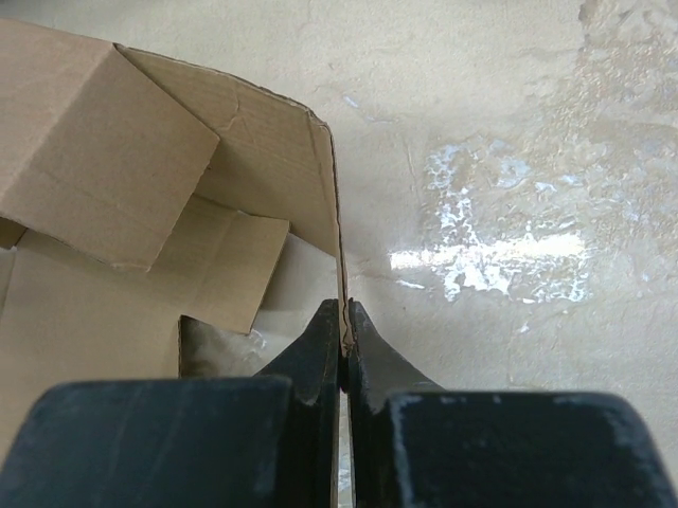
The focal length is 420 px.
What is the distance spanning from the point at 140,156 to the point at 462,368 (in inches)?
6.10

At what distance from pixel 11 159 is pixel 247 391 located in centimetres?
10.8

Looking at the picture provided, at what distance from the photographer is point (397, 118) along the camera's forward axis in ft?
0.688

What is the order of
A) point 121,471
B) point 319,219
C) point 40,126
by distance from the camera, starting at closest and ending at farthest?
point 121,471 → point 40,126 → point 319,219

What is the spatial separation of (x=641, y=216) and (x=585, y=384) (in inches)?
3.13

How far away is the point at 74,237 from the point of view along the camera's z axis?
111 mm

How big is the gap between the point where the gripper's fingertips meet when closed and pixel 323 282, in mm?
58

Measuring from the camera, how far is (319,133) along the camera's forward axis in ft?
0.393

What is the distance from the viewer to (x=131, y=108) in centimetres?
11.7

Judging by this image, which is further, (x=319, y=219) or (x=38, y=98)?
(x=319, y=219)

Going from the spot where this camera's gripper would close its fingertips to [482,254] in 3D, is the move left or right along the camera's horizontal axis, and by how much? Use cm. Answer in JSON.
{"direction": "right", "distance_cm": 6.5}

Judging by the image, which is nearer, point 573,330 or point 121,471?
point 121,471

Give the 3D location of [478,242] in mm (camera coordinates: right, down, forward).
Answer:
(62, -8, 196)

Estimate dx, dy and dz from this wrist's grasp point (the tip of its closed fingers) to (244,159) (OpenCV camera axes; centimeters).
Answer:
(-3.6, -5.4, 0.1)

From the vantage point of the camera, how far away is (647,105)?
0.190m

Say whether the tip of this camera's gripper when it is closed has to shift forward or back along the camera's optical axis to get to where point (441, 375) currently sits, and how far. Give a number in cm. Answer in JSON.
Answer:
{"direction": "forward", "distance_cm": 4.2}

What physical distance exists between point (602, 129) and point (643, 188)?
3.3cm

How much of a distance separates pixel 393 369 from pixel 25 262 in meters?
0.218

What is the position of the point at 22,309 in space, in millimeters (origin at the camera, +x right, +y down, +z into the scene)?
(-166, 25, 211)

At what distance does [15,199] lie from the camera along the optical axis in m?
0.100

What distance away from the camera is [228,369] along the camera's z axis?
0.684ft

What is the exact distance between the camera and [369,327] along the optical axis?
0.116 metres

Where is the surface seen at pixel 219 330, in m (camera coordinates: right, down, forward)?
(-0.065, 0.036, 0.212)

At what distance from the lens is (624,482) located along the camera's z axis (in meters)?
0.029

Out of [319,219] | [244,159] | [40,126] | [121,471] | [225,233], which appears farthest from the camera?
[225,233]

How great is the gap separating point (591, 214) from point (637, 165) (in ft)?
0.100

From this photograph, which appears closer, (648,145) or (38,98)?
(38,98)
